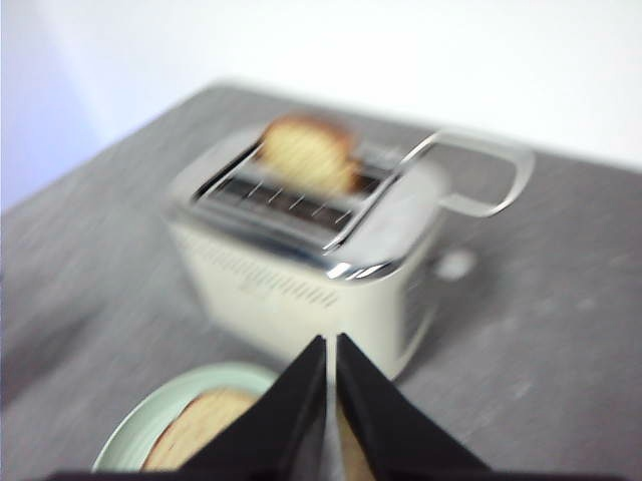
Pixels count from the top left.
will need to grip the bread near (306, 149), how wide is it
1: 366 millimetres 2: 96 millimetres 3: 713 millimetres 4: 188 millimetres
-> 2
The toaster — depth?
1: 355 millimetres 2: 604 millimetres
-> 1
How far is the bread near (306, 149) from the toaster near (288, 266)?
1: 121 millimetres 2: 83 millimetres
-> 1
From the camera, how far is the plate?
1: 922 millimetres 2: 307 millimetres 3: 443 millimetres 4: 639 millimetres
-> 3
